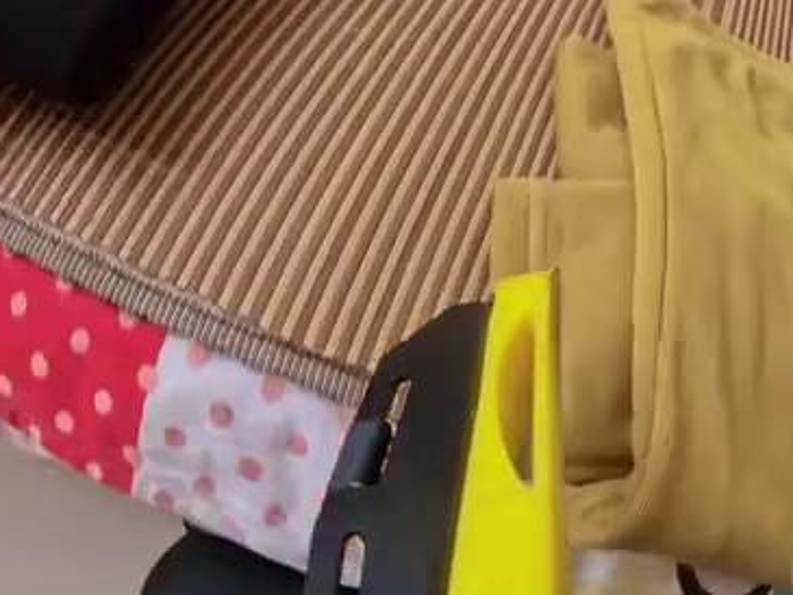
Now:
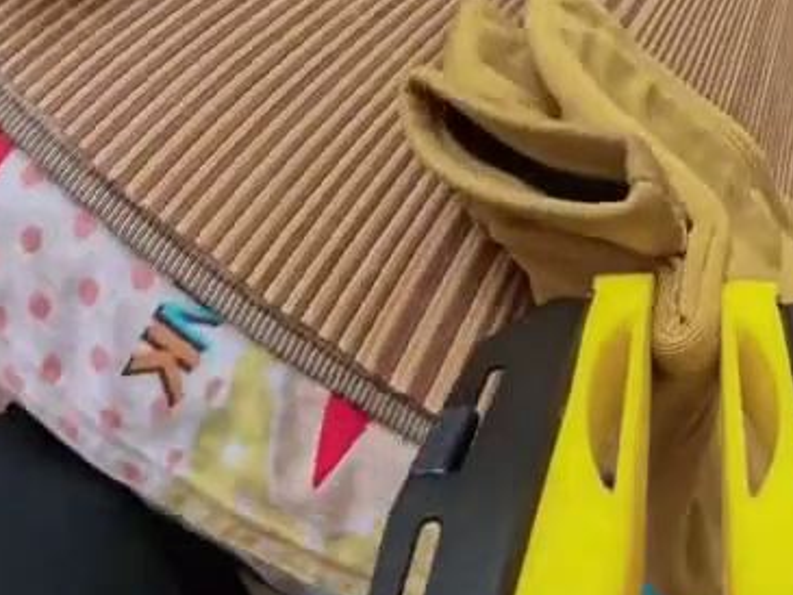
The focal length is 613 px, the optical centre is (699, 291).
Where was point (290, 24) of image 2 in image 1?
[394, 124]
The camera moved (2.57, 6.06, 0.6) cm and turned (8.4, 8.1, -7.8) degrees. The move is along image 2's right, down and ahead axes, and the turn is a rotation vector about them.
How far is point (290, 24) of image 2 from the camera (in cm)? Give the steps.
In image 1: (394, 124)
Lens distortion: too large to triangulate
Depth ≈ 21.8 cm
